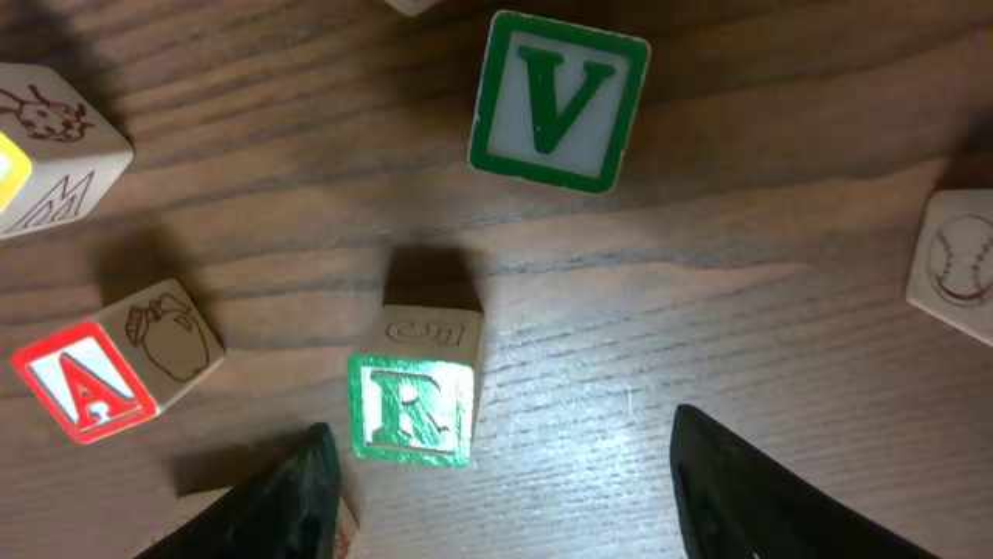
How far are you from the block seen at x=112, y=370? Measure from the fingertips. In centimeters, please. Roughly is fine.
Answer: 10
Is the cube seen at x=419, y=356 located at the right of the gripper, in this picture? Write 1 for yes and 0 for no.
Answer: 0
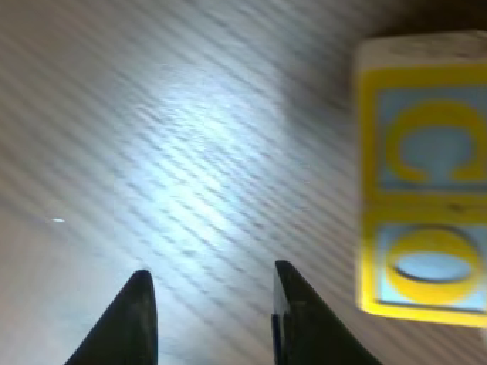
How far are you from the yellow-faced cube seen at x=436, y=253? Measure from the fingertips. In centimeters, please. Roughly is fine.
Answer: 5
Is the block seen at x=446, y=83 located at the right of the gripper, in this picture? Write 1 for yes and 0 for no.
Answer: 1
